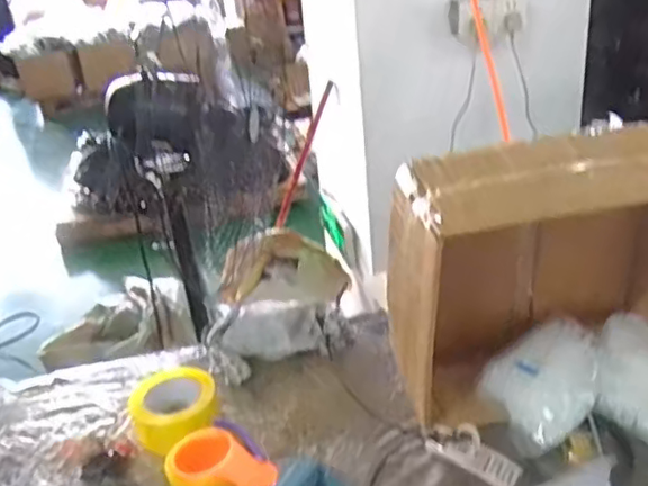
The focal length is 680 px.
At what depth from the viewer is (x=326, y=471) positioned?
75.9cm

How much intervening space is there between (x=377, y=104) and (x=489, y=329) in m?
0.801

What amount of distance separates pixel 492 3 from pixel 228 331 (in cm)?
97.7

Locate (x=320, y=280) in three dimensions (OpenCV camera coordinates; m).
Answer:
(-0.011, 0.111, 2.024)

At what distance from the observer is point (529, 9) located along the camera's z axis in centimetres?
162.5

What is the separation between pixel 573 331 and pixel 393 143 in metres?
0.797

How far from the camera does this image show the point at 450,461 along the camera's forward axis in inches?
34.39

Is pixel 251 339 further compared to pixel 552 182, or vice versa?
pixel 251 339

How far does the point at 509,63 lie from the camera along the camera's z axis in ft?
5.198

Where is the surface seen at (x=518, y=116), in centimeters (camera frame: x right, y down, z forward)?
(46.5, -30.3, 161.6)

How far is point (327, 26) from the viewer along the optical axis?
1.881 metres

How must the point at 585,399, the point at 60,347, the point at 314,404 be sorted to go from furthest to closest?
1. the point at 60,347
2. the point at 314,404
3. the point at 585,399

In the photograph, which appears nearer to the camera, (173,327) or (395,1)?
(395,1)

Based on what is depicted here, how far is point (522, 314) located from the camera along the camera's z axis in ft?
3.337

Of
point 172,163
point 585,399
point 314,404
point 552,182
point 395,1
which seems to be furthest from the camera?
point 395,1

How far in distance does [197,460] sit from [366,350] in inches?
13.25

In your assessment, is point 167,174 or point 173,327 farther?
point 173,327

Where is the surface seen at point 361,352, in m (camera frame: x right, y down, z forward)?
(0.060, 0.175, 1.086)

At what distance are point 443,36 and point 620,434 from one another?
3.366ft

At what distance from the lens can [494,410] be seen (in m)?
0.924

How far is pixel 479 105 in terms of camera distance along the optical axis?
1619mm

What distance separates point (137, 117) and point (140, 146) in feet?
0.205

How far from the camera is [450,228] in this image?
0.754 metres
